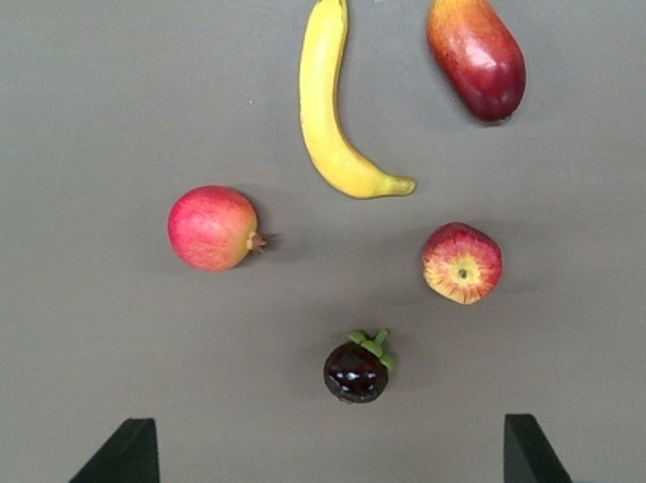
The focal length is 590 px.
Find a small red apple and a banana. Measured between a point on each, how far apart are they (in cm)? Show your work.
Small red apple: pixel (463, 258), depth ≈ 50.4 cm
Banana: pixel (341, 164), depth ≈ 52.5 cm
Difference in the image plane ≈ 13.3 cm
Depth difference = 52.5 − 50.4 = 2.1 cm
Total distance = √(difference in the image plane² + depth difference²) = √(13.3² + 2.1²) = 13.5 cm
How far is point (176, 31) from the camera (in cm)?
53.8
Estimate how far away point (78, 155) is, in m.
0.566
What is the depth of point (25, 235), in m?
0.586
